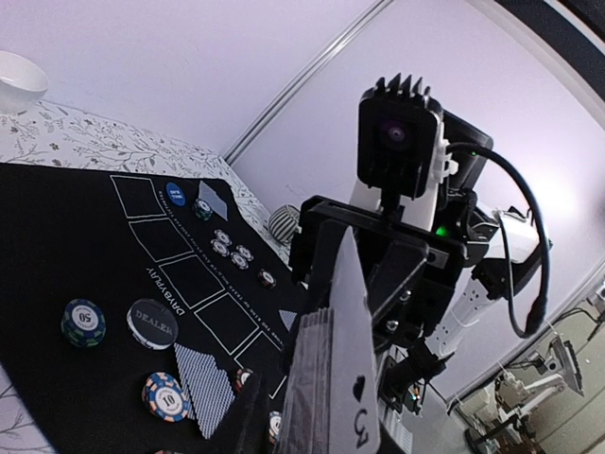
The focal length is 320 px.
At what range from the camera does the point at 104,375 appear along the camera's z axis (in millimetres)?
224

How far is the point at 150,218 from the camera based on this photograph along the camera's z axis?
1.471ft

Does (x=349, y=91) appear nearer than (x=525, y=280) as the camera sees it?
No

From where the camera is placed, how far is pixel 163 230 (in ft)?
1.500

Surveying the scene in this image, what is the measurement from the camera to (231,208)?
0.708 m

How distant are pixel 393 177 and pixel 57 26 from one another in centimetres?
55.0

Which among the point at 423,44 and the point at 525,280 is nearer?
the point at 525,280

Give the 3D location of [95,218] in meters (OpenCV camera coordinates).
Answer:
(-0.251, -0.005, 0.344)

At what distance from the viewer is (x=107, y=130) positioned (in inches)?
20.85

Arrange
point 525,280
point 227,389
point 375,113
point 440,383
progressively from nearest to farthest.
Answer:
point 375,113, point 227,389, point 525,280, point 440,383

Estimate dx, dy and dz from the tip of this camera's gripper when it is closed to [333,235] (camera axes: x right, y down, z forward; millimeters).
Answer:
(16, -46, 67)

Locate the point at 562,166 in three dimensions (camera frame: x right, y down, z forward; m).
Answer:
(0.739, -0.157, 0.687)

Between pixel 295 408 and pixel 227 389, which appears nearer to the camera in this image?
pixel 295 408

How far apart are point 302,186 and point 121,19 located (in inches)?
25.95

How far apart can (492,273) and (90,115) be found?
2.540 feet

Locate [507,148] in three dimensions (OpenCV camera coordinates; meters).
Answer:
(0.572, -0.207, 0.747)

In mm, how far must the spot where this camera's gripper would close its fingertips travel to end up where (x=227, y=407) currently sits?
260

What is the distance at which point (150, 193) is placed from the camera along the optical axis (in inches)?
18.97

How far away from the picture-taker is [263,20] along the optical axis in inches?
25.80

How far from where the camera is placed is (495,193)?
76.3 centimetres

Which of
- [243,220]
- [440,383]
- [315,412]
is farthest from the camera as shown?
[440,383]

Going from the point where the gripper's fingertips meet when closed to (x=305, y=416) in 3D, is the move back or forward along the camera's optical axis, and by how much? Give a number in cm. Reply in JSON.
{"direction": "back", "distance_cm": 1.7}

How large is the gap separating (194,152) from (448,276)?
0.769 m

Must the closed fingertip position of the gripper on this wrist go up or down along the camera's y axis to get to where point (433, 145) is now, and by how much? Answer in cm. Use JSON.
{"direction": "up", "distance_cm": 8.4}

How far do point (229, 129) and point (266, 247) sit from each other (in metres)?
0.412

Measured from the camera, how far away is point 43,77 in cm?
34.8

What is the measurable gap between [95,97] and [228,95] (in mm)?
363
